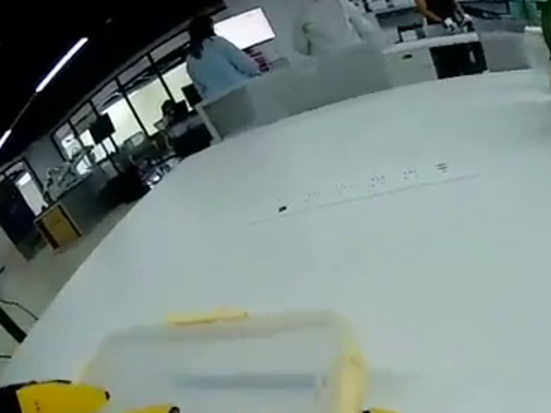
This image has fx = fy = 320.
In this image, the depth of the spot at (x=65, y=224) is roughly 164.4 in.
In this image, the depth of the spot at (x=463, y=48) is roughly 88.7 in.
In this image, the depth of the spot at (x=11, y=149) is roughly 175.2 in.
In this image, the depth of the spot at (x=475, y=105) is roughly 20.2 in.
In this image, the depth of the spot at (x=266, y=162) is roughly 24.8 in.
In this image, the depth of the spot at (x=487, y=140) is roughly 14.7 in.
